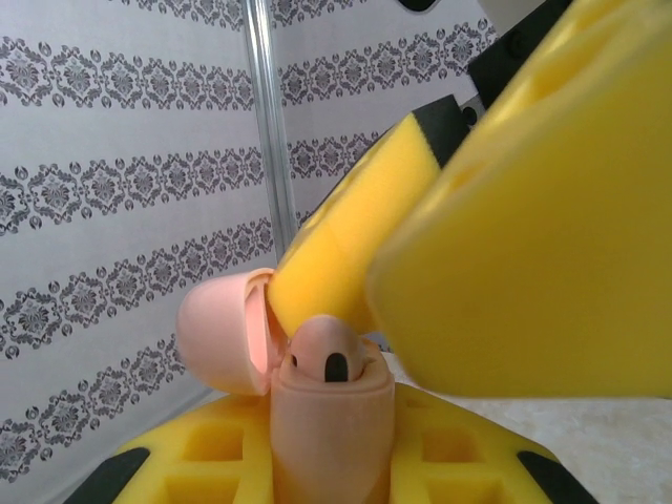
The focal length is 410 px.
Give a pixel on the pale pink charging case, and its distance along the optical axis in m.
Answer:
[333,420], 0.058 m

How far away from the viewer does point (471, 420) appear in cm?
7.0

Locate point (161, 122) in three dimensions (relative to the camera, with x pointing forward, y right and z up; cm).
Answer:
(60.2, -24.6, 19.5)

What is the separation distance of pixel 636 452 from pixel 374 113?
573mm

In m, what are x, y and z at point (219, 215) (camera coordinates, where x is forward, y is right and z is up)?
(0.706, -0.186, 0.068)

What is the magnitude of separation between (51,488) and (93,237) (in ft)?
0.997

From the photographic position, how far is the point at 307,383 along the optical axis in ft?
0.203

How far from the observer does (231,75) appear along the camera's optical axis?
716 millimetres

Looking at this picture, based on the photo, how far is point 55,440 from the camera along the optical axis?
1.611ft

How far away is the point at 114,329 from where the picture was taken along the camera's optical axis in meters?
0.552

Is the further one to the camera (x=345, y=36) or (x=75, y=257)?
(x=345, y=36)

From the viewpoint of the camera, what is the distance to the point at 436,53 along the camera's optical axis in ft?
2.009

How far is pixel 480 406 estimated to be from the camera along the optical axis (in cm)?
54.8

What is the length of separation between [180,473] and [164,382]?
2.071 feet

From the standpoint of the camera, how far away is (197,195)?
0.665m

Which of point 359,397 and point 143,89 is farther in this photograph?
point 143,89

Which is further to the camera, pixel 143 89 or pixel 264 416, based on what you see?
pixel 143 89

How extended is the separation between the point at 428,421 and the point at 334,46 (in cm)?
72.8
